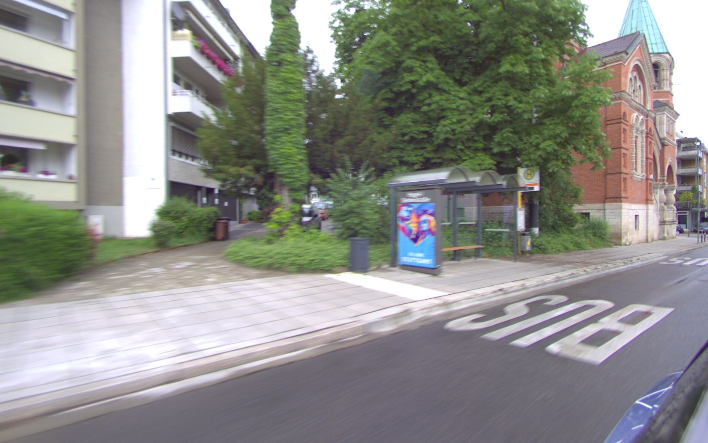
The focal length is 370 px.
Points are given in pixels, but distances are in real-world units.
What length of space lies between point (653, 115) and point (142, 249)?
3276cm

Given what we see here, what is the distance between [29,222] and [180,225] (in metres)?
10.3

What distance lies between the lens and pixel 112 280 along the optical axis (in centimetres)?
776

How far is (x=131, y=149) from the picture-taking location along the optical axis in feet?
60.4

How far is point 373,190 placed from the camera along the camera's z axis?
11531mm

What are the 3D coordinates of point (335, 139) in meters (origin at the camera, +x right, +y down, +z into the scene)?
(-0.81, -3.40, 16.02)

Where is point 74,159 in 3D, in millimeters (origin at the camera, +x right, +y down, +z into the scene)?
(-12304, -2613, 16153)

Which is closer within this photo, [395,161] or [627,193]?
[395,161]

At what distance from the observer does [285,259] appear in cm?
955

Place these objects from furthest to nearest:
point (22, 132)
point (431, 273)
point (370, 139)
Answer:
point (22, 132) → point (370, 139) → point (431, 273)

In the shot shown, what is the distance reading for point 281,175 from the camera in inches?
454

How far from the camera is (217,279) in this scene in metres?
8.08

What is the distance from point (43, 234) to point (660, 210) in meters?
37.7

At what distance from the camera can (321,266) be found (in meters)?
9.46

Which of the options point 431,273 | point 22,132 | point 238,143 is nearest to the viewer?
point 431,273

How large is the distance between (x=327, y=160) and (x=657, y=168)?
30175mm

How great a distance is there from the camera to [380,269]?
32.3 ft

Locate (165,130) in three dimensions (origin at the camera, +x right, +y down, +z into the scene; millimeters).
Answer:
(-9409, -4372, 18349)

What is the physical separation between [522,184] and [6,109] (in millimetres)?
20285

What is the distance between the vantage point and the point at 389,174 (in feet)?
44.5

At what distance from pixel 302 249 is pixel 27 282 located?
5538 millimetres

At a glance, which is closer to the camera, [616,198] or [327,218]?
[327,218]

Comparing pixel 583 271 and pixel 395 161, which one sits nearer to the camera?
pixel 583 271
